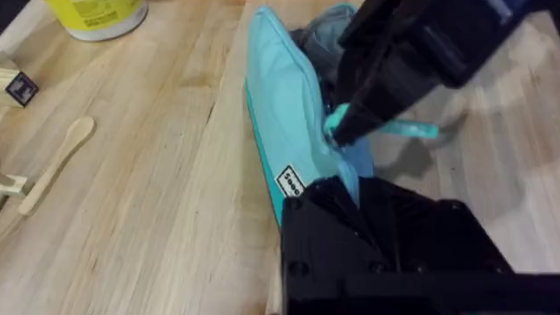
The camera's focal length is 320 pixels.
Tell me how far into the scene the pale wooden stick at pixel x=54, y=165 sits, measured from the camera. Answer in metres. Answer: 0.312
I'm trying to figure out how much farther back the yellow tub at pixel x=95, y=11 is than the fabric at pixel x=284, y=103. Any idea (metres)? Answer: 0.146
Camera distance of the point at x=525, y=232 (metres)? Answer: 0.263
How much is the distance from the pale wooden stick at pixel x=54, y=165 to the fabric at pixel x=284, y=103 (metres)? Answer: 0.243
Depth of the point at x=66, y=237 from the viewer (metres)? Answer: 0.277
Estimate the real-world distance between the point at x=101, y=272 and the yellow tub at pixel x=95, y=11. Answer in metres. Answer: 0.294
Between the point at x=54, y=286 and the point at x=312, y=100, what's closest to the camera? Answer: point at x=312, y=100
